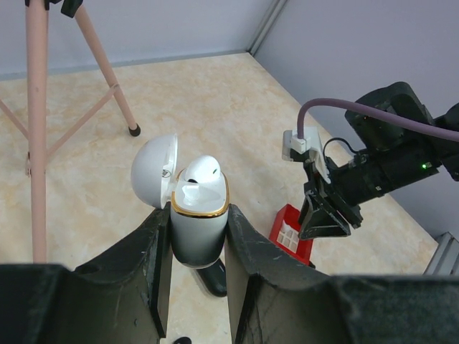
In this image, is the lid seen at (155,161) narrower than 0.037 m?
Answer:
yes
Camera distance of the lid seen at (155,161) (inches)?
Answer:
5 in
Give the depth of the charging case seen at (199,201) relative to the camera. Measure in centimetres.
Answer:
11 cm
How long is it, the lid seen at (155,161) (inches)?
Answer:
1 in
